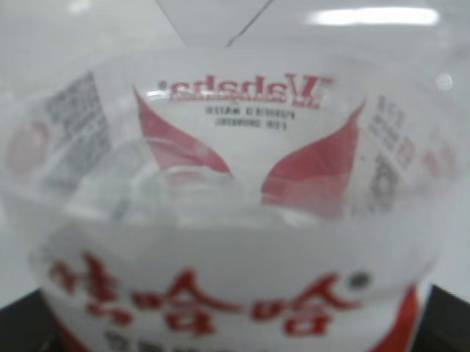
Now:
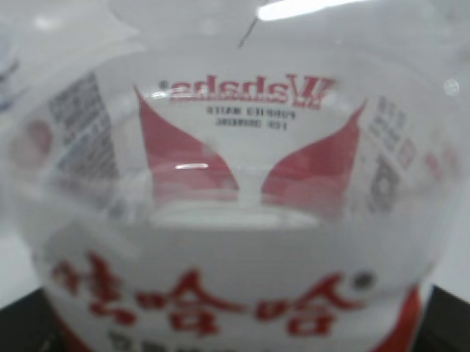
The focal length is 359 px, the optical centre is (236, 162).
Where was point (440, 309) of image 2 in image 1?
on the gripper
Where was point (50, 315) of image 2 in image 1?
on the gripper
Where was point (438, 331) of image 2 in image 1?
on the gripper
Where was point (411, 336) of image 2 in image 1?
on the gripper
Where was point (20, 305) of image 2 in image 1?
on the gripper
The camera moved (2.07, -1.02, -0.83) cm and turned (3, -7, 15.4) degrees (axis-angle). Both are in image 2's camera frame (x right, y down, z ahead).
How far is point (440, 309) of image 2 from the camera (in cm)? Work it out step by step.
In image 1: it moves with the camera, so can't triangulate
Estimated depth: about 6.8 cm
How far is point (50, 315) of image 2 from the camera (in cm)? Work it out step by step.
In image 1: it moves with the camera, so can't triangulate
Estimated depth: about 6.6 cm
